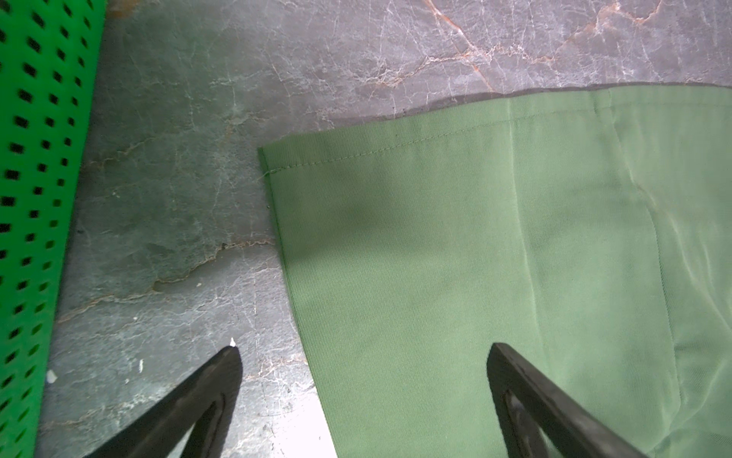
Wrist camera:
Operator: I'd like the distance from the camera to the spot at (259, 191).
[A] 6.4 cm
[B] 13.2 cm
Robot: [B] 13.2 cm
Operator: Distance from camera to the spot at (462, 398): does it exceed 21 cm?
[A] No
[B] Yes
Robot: [A] No
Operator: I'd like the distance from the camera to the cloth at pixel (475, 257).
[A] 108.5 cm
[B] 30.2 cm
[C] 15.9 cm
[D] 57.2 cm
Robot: [C] 15.9 cm
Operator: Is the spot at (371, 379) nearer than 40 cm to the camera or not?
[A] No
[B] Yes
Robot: [B] Yes
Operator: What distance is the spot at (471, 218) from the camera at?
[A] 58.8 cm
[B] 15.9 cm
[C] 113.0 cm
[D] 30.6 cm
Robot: [B] 15.9 cm
